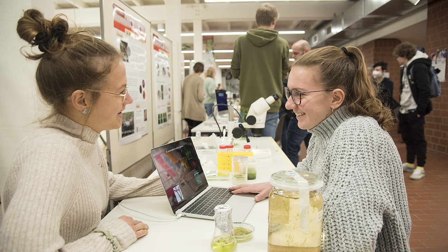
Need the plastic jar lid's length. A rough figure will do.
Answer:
4 inches
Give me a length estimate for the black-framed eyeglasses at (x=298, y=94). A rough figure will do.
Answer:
6 inches
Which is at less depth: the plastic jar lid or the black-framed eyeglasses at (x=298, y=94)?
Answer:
The plastic jar lid
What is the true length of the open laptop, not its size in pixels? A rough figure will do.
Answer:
14 inches
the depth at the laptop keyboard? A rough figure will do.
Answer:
42 inches
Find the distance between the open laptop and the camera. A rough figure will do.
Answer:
44 inches
